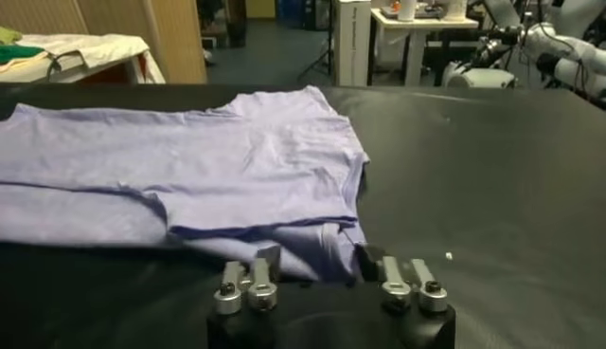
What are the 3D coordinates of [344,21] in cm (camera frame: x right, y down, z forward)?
(14.8, -58.8, 115.3)

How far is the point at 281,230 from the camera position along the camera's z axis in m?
0.257

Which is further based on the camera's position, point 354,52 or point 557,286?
point 354,52

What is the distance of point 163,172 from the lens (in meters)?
0.352

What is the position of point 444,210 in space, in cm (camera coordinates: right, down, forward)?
(13.3, 2.9, 29.5)

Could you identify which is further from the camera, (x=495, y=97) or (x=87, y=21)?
(x=87, y=21)

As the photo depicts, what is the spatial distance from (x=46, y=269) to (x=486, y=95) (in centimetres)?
63.6

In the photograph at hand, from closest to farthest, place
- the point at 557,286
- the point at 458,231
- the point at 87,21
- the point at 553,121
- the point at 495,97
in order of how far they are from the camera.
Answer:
the point at 557,286
the point at 458,231
the point at 553,121
the point at 495,97
the point at 87,21

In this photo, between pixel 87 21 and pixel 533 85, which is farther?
pixel 533 85

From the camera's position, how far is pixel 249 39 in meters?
5.332

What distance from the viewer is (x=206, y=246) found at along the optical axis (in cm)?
24.6

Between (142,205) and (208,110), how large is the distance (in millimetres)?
228

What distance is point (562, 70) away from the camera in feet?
4.902

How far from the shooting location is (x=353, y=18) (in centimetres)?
114.6

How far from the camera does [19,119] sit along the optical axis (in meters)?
0.485

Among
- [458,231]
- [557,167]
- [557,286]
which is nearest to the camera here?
[557,286]

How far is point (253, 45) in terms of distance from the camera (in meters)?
4.881

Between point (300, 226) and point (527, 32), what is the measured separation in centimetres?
151.5

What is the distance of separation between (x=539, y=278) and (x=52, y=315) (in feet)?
1.153

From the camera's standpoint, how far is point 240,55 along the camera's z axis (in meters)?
4.365

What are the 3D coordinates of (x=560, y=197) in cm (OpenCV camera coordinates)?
(25.4, 1.8, 30.6)

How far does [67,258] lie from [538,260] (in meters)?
0.383

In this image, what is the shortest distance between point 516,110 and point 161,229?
52.4cm
